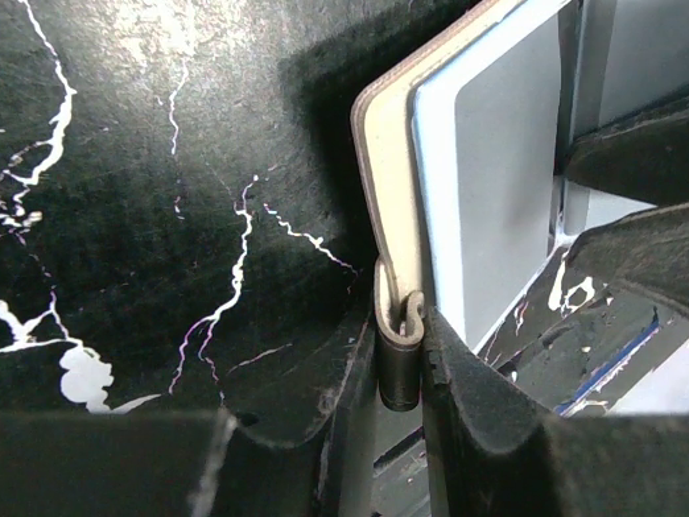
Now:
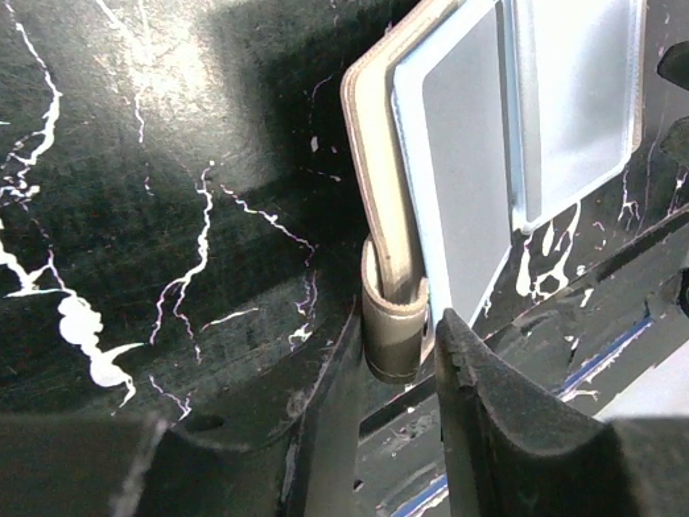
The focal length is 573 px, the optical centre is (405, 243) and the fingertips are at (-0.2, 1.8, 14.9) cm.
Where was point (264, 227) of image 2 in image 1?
[308, 252]
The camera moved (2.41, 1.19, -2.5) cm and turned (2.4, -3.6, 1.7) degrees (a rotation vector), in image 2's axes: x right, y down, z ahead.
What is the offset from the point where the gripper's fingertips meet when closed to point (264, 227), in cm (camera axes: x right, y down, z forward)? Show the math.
Same point in image 1: (308, 252)
Lens distortion: small
Without the rotation = (308, 252) rotated by (-2.4, 3.6, -1.7) degrees = (345, 278)
Parallax in x = 345 - 264 = 81 px
Pixels from centre = 345 - 405 = -60 px
Depth = (focal length × move right - pixels from centre × move ahead) / parallax = (573 × 2.41 - (-60) × (-2.5)) / 81 = (1380.93 - 150) / 81 = 1230.93 / 81 = 15.2 cm
Right of the camera = (x - centre x) × depth / focal length = (264 - 405) × 15.2 / 573 = -3.7 cm
Down from the camera = (y - centre y) × depth / focal length = (227 - 243) × 15.2 / 573 = -0.4 cm
From the fingertips = (right, down, depth) - fingertips = (-3.7, -0.4, 15.2) - (-0.2, 1.8, 14.9) = (-3.5, -2.2, 0.3) cm
Between the fingers? no
